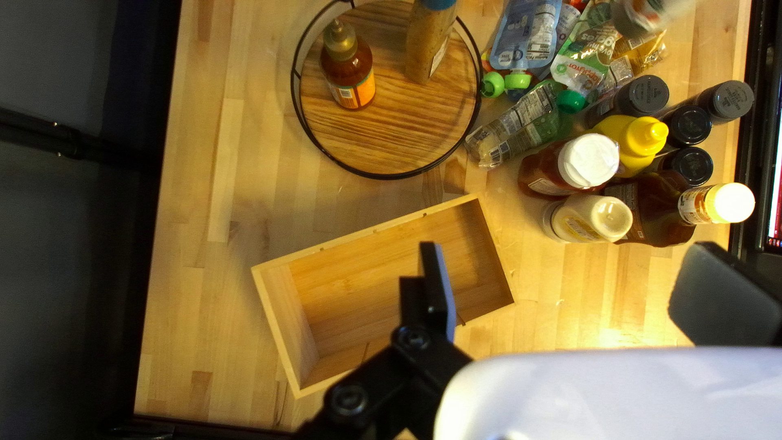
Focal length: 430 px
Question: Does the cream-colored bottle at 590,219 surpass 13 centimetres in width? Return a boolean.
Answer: False

